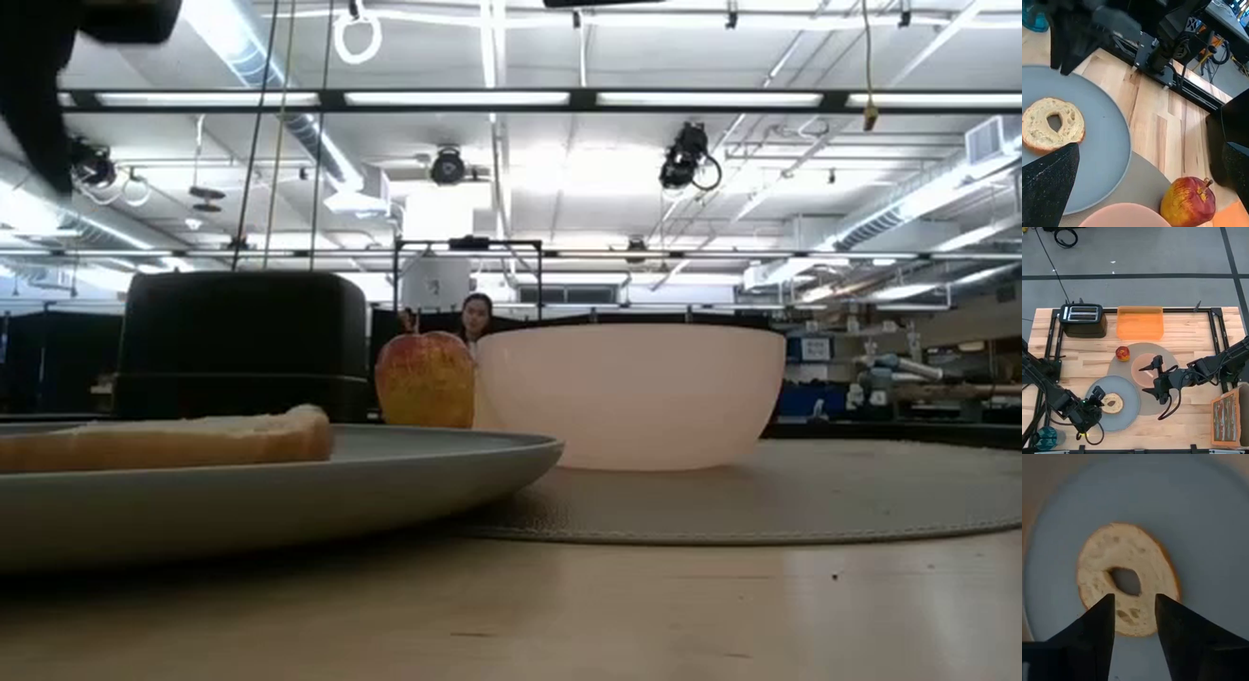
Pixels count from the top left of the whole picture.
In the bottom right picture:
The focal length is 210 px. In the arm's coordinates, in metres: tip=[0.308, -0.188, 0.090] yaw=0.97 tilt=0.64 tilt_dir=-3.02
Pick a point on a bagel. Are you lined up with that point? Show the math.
Bagel: pixel (1126, 577)
Spot straight below the gripper: (1173, 600)
Offset right in the image ≈ -0.043 m
Offset up in the image ≈ 0.022 m
Image right, in the arm's axes = (cos(yaw), sin(yaw)) = (cos(0.97), sin(0.97)) = (0.565, 0.825)
Image up, in the arm's axes = (-sin(yaw), cos(yaw)) = (-0.825, 0.565)
Move = offset right × image right + offset up × image up = -0.043 × (0.565, 0.825) + 0.022 × (-0.825, 0.565) = (-0.042, -0.023) m
New position = tip + move = (0.308, -0.188) + (-0.042, -0.023) = (0.266, -0.211) m
Length of the move = √((-0.042)² + (-0.023)²) = 0.048 m
Lined up (within 0.02 m)? 0.048 ≥ 0.02, so no
